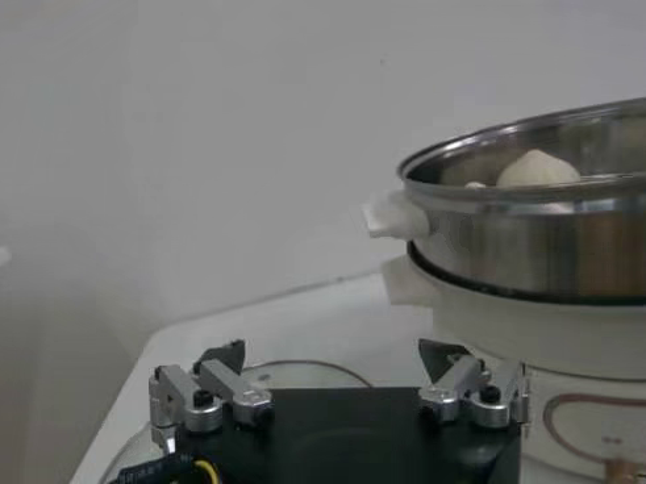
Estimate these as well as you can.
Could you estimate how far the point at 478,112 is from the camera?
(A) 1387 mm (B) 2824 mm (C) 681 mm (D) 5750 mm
C

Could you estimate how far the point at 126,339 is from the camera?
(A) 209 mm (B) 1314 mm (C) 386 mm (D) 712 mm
D

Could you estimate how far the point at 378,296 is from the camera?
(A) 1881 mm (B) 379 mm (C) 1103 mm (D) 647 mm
D

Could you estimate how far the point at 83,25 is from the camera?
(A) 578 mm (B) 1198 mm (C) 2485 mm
A

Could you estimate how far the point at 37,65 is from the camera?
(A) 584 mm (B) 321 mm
A

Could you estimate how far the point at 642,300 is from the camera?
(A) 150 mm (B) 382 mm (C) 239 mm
C

